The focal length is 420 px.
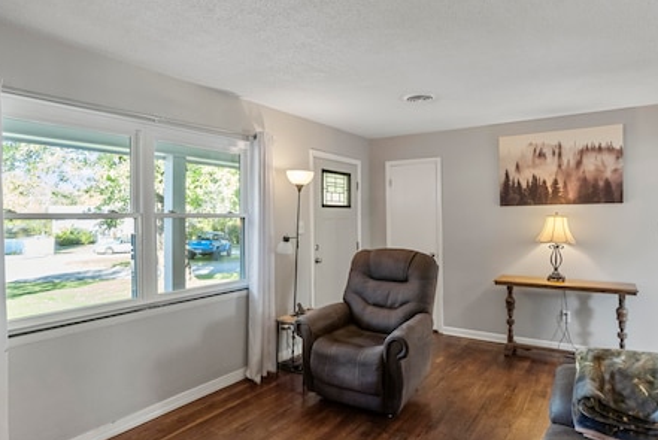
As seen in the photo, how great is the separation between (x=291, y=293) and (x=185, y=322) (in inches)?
43.9

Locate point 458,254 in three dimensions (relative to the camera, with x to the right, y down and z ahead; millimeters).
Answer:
(1442, 378, 4543)

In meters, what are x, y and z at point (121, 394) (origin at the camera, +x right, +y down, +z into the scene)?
(-1.29, 1.09, 2.68)

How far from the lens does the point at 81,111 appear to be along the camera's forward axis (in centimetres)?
252

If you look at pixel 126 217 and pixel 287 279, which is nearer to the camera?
pixel 126 217

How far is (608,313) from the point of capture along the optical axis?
374 centimetres

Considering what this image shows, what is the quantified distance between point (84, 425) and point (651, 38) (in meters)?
3.85

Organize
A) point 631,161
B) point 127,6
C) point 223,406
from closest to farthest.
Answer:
point 127,6 → point 223,406 → point 631,161

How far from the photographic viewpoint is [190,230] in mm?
3170

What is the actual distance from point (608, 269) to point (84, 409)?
4232 mm

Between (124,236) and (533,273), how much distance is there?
364 centimetres

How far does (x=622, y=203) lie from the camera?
3667mm

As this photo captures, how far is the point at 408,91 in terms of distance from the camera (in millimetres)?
3200

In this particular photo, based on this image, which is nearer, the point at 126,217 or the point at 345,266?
the point at 126,217

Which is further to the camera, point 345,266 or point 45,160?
point 345,266

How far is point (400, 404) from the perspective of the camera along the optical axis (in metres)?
2.70

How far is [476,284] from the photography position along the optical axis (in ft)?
14.5

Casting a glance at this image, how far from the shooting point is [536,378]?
3.34 meters

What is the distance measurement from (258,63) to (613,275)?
11.7ft

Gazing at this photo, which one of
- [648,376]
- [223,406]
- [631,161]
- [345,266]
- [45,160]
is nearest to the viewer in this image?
[648,376]

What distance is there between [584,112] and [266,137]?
9.67 feet

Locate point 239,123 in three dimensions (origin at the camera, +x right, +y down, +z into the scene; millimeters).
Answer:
(-726, -796, 3444)

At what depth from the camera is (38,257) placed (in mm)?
2380
